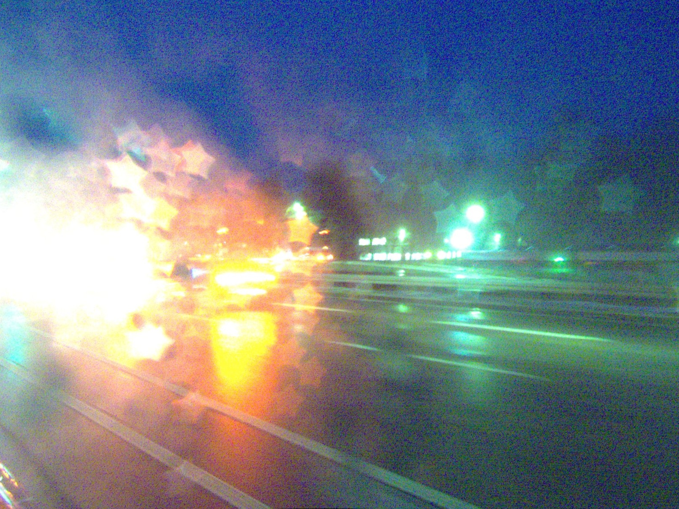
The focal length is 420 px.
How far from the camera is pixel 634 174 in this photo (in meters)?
36.2

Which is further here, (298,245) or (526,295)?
(298,245)

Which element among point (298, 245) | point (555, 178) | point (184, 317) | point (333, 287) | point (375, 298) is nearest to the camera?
point (184, 317)

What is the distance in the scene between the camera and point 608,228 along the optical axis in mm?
38758

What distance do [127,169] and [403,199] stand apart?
113 ft

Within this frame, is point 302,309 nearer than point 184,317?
No

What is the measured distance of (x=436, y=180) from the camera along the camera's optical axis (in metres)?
56.3

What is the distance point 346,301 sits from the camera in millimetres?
14467

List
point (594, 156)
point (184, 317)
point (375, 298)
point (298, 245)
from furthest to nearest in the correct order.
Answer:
point (298, 245), point (594, 156), point (375, 298), point (184, 317)

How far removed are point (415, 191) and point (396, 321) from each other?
4446cm

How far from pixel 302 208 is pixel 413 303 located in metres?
53.3

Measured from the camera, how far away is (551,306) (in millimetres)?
11792

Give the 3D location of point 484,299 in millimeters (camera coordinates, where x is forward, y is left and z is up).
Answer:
(13530, -4569, -1383)

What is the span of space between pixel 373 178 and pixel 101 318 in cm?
2704

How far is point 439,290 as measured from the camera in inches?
601

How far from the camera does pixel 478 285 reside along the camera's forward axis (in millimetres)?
13173

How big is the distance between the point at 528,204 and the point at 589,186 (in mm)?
17967

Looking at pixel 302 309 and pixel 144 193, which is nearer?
pixel 302 309

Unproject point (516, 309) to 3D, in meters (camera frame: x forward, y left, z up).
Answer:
(12.35, -5.06, -1.52)

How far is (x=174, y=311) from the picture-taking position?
458 inches

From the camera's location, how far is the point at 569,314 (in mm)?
11315

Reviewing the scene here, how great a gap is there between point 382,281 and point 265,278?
494cm

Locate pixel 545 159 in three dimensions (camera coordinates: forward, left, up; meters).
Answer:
(24.98, -11.91, 5.38)
